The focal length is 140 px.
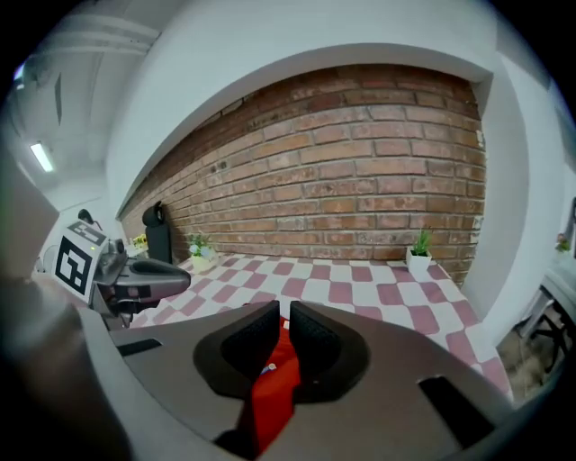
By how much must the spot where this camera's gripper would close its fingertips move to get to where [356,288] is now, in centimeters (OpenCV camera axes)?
(21.1, 9.6, 23.2)

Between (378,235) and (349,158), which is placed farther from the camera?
(378,235)

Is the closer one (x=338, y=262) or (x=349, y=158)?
(x=349, y=158)

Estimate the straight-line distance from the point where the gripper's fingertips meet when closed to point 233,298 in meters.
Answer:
0.340

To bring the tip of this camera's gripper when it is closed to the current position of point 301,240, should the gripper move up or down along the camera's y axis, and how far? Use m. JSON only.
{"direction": "up", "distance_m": 0.031}

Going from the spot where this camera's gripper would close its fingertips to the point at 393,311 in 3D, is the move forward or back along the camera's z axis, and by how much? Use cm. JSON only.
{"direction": "forward", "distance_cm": 13.3}

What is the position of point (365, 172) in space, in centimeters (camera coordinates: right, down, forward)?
(25.4, -19.5, 36.3)

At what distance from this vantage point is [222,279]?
0.483 meters

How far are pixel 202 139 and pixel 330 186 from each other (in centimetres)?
65.0

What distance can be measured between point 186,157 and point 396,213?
1.007 metres

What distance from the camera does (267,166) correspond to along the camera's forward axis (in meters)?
0.472

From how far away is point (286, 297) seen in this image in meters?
0.359

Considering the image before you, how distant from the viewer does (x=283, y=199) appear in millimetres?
497

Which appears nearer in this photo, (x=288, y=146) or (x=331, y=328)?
(x=331, y=328)

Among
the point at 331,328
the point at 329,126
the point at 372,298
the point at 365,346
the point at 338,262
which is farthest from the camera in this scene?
the point at 338,262

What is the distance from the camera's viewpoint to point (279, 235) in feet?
1.827

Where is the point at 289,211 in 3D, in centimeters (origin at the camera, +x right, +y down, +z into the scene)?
(2.1, -9.0, 50.5)

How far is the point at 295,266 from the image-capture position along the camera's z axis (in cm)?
50.4

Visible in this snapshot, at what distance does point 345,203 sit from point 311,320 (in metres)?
0.420

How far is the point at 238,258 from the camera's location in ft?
2.072

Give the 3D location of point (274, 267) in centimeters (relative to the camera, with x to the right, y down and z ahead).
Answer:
(-3.4, 12.6, 51.5)

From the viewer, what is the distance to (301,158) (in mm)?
422

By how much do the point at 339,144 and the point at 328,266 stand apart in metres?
0.409

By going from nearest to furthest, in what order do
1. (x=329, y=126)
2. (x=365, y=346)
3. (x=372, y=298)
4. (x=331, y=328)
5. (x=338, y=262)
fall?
(x=365, y=346)
(x=331, y=328)
(x=372, y=298)
(x=329, y=126)
(x=338, y=262)

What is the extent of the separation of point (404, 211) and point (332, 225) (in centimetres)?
24.8

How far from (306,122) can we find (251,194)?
334mm

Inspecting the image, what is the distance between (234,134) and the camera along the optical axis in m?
0.469
